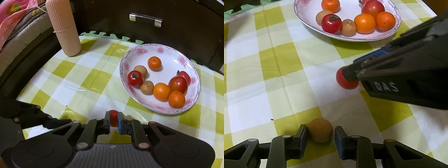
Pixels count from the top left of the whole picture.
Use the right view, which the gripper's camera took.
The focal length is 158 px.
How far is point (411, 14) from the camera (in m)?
0.28
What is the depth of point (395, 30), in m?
0.20
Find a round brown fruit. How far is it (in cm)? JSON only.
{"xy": [320, 130], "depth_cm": 14.6}
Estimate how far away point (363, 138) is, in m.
0.10
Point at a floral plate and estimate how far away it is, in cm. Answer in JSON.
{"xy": [301, 1], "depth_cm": 24.2}
